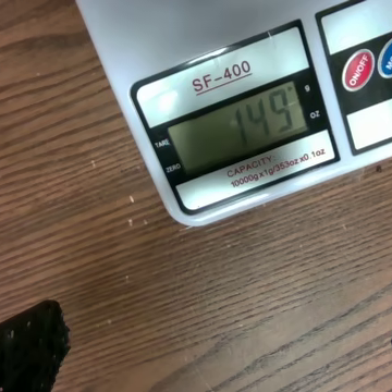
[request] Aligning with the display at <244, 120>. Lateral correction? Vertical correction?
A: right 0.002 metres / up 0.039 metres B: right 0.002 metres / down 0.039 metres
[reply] A
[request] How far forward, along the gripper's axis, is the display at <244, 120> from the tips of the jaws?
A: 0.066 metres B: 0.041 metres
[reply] A
